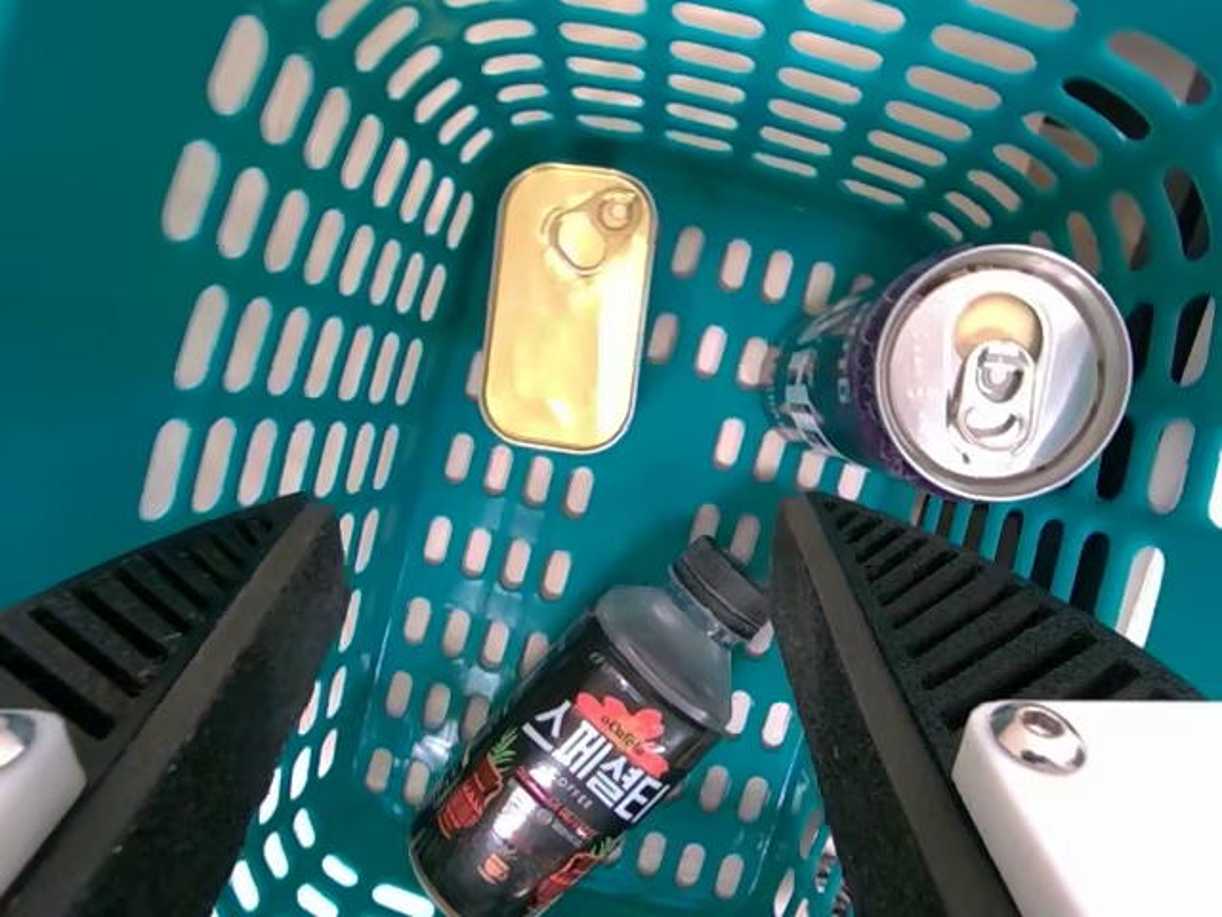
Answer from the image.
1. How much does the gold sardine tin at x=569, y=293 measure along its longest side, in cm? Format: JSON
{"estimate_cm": 9.9}
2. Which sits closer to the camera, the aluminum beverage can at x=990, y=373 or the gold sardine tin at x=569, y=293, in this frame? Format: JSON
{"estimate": "aluminum beverage can"}
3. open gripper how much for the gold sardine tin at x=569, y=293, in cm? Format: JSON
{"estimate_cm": 5.4}
